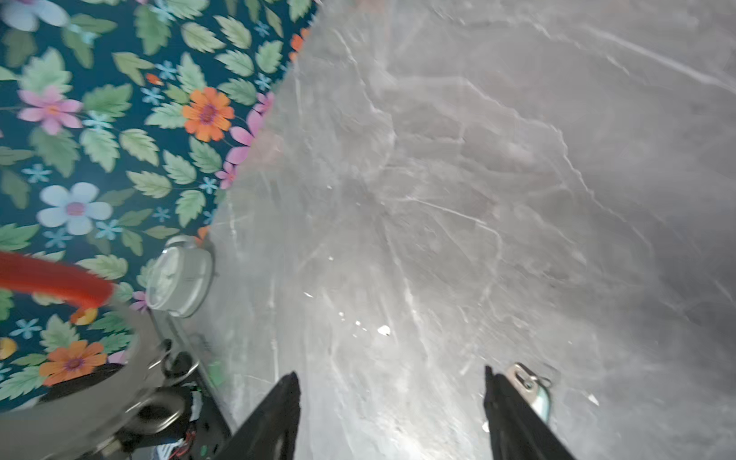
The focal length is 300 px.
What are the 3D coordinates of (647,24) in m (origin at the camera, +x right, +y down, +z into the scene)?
(0.246, -0.170, 0.241)

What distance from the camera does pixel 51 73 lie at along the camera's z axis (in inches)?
19.89

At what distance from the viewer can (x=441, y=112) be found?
0.352 meters

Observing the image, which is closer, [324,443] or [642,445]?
[642,445]

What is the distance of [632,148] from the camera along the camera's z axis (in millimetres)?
222

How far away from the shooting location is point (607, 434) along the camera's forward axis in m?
0.187

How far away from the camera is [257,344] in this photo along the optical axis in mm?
427

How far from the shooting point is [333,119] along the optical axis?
1.607ft

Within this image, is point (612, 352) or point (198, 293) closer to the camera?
point (612, 352)

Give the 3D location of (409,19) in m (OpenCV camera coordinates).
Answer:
(0.066, -0.307, 0.452)

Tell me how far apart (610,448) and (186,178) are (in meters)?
0.754

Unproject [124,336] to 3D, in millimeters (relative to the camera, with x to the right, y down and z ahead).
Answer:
(-492, 200, 668)

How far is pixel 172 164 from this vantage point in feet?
2.111

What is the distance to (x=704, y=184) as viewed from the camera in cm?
18.9

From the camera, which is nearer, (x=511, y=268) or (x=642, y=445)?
(x=642, y=445)

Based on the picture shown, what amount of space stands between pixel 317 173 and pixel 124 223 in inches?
16.70

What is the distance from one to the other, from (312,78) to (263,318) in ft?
1.363

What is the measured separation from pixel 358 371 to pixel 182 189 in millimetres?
559

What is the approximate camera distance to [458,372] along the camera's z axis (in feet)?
0.831

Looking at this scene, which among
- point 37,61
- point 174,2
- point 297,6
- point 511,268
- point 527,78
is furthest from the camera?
point 297,6

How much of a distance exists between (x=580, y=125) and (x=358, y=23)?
446 mm

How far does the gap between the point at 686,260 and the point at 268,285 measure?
0.447 m

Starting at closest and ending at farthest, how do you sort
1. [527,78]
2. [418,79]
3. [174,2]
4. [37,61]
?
[527,78], [418,79], [37,61], [174,2]
